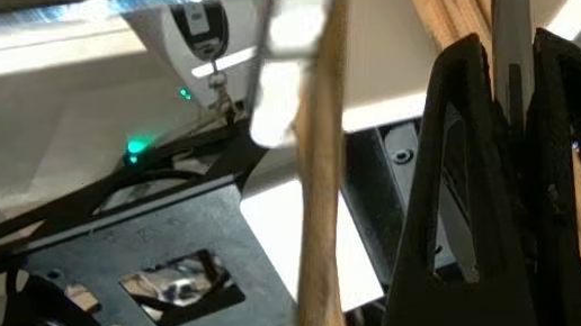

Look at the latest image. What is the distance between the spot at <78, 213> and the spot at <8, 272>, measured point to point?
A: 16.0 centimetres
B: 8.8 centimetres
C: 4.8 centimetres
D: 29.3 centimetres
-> C
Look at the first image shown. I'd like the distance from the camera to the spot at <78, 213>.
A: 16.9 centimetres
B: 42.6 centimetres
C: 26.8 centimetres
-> B
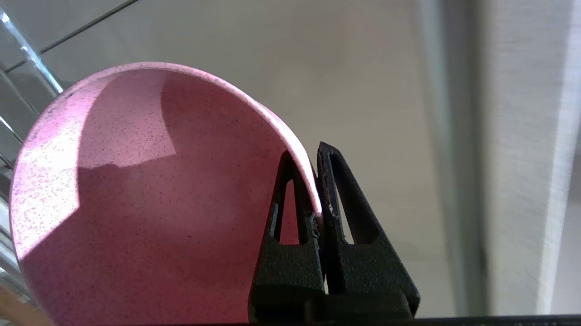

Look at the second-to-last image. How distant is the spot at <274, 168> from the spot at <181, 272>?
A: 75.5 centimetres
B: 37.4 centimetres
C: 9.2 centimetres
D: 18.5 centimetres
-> C
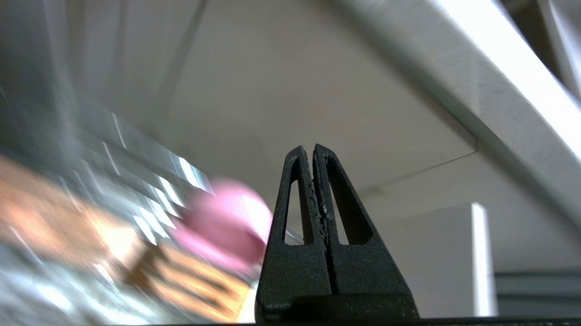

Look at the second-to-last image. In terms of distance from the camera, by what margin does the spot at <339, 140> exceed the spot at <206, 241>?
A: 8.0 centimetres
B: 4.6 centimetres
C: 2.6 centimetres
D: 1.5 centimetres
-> A
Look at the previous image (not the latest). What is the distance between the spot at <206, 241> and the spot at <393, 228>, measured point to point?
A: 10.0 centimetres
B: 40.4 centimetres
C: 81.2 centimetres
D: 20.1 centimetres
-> D
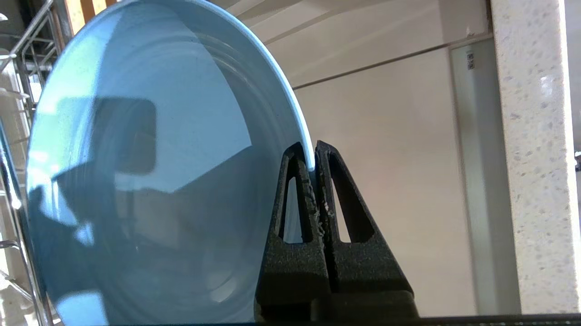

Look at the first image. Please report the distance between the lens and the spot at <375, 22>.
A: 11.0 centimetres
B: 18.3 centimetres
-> B
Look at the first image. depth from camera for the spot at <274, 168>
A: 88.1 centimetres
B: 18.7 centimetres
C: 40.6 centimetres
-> C
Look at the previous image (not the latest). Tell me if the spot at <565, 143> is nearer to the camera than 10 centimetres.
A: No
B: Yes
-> A
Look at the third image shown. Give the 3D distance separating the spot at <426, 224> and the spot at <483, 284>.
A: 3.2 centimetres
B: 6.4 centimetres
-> B
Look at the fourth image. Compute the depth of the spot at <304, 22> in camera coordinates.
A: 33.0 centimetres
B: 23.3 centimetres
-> A
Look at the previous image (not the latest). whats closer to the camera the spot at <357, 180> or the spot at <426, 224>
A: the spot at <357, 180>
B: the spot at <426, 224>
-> B
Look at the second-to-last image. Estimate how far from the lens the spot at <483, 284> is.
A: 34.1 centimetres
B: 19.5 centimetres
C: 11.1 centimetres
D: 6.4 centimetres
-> B
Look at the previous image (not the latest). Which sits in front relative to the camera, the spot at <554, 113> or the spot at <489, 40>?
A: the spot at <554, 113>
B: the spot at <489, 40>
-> B
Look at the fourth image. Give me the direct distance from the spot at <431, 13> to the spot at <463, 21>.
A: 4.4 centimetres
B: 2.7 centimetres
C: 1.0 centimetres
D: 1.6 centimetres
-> B
